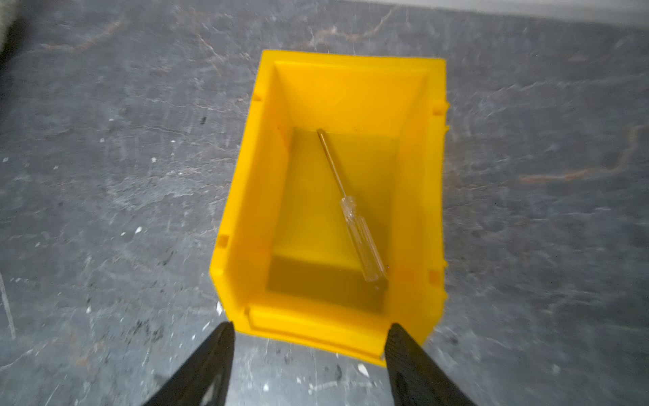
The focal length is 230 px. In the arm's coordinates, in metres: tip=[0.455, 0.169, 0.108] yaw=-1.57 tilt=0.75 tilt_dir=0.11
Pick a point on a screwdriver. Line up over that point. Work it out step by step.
Screwdriver: at (350, 207)
Going straight down, the gripper lands at: (326, 313)
Offset right in the image: about 0.018 m
Offset up in the image: about 0.076 m
Image right, in the arm's axes = (cos(yaw), sin(yaw)) = (cos(-1.57), sin(-1.57)) = (0.001, -1.000)
Image up, in the arm's axes = (-sin(yaw), cos(yaw)) = (1.000, 0.001)
Move = offset right * image right + offset up * image up = 0.018 * (0.001, -1.000) + 0.076 * (1.000, 0.001) = (0.076, -0.018) m
Goal = tip + move = (0.455, 0.169) + (0.076, -0.018) = (0.531, 0.151) m
Length of the move = sqrt(0.076^2 + (-0.018)^2) = 0.078 m
Already lined up (within 0.02 m)? 0.078 >= 0.02, so no
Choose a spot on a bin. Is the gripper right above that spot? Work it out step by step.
Bin: at (418, 176)
Going straight down, the gripper lands at: (326, 313)
Offset right in the image: about 0.055 m
Offset up in the image: about 0.074 m
Image right, in the arm's axes = (cos(yaw), sin(yaw)) = (cos(-1.57), sin(-1.57)) = (0.001, -1.000)
Image up, in the arm's axes = (-sin(yaw), cos(yaw)) = (1.000, 0.001)
Move = offset right * image right + offset up * image up = 0.055 * (0.001, -1.000) + 0.074 * (1.000, 0.001) = (0.074, -0.055) m
Goal = tip + move = (0.455, 0.169) + (0.074, -0.055) = (0.529, 0.114) m
Length of the move = sqrt(0.074^2 + (-0.055)^2) = 0.092 m
Lined up (within 0.02 m)? 0.092 >= 0.02, so no
